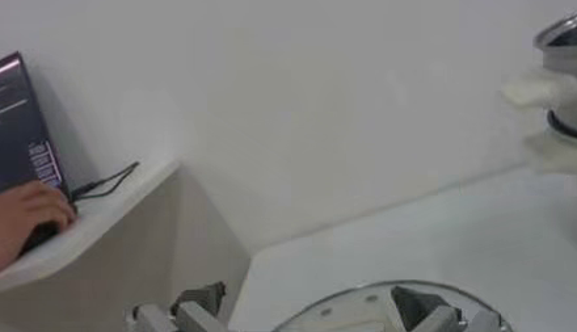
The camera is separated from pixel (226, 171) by 71 centimeters.
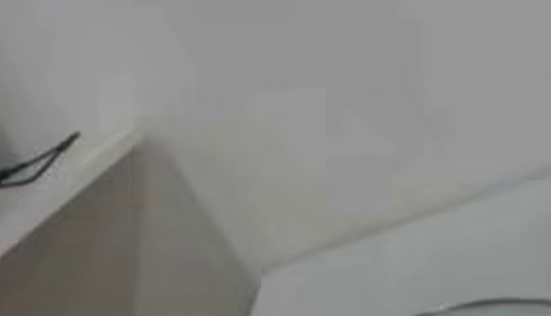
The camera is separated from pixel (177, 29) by 68 centimeters.
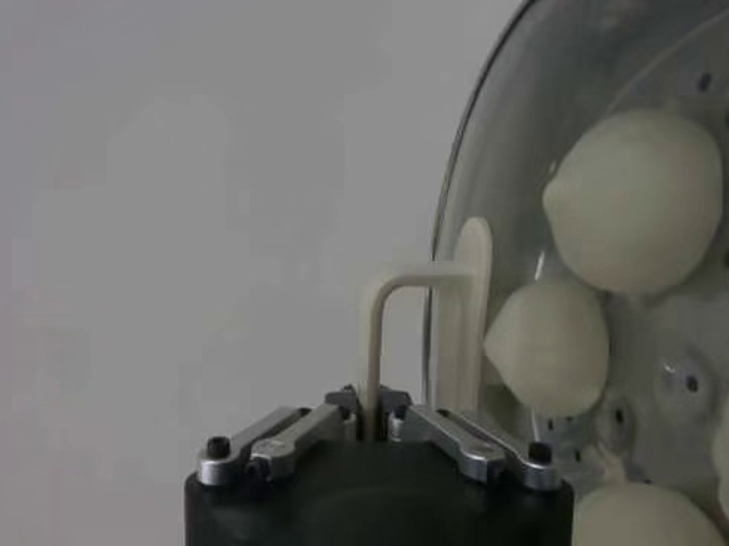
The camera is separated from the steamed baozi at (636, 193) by 18 centimeters.
